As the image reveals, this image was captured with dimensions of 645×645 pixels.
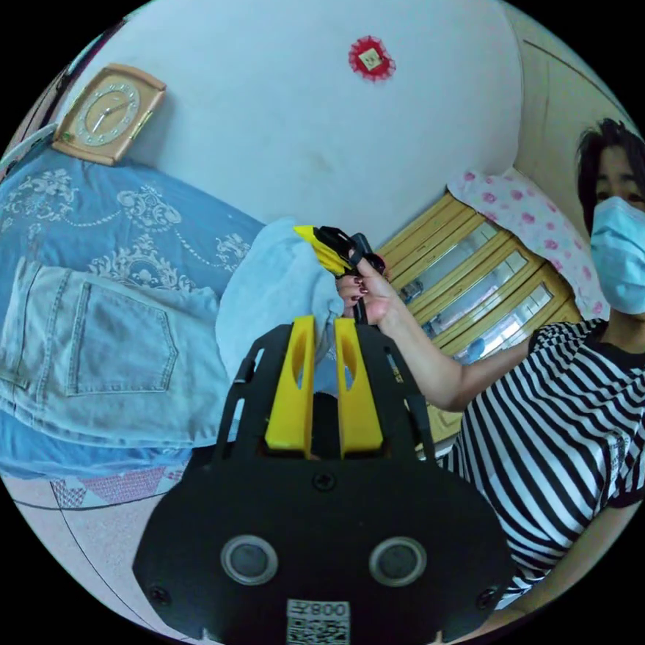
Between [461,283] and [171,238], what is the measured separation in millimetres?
2158

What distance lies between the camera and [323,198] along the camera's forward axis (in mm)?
1336

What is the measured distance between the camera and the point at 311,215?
4.668 feet

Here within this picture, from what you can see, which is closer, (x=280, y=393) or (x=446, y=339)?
(x=280, y=393)

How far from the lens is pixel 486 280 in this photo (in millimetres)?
1567

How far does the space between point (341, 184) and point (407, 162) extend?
0.629 meters

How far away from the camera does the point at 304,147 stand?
3.180 feet

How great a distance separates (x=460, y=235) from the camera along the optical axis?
164.3 centimetres

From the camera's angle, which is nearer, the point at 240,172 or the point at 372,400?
the point at 372,400

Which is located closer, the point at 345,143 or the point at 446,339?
the point at 345,143

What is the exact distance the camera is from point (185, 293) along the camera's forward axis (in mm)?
474

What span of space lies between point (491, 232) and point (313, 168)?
1.763m

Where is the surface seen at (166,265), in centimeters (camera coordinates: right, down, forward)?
(-44.2, -16.1, 47.5)

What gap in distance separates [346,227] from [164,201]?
4.610 feet

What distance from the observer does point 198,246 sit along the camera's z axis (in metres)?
0.629

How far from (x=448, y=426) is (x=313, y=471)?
2.287 metres

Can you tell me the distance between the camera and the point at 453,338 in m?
1.720

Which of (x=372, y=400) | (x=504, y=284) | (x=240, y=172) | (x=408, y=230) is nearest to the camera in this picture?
(x=372, y=400)

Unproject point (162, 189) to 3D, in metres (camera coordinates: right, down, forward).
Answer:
(-0.703, -0.581, 0.623)

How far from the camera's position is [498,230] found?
4.720 ft

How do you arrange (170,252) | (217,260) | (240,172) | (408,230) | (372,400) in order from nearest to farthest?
(372,400), (170,252), (217,260), (240,172), (408,230)

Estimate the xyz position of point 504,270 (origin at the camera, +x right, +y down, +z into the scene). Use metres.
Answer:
(1.734, -0.503, 1.465)

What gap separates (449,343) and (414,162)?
1.651m
